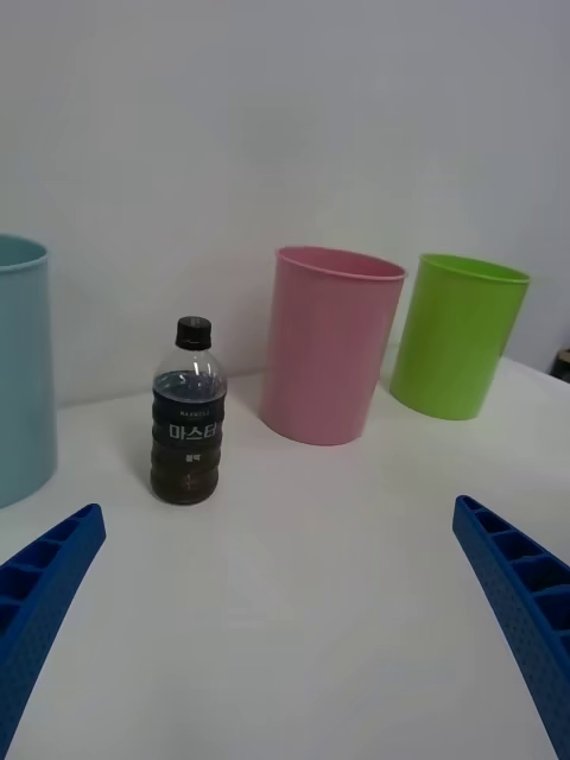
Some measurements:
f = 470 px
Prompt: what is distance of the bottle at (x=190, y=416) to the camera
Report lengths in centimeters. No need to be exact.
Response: 42

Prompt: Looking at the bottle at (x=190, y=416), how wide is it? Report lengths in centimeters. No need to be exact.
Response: 7

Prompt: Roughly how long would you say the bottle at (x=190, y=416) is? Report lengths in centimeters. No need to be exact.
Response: 19

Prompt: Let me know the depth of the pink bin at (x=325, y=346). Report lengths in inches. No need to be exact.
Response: 21

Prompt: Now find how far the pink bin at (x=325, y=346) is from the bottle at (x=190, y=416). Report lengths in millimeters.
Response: 197

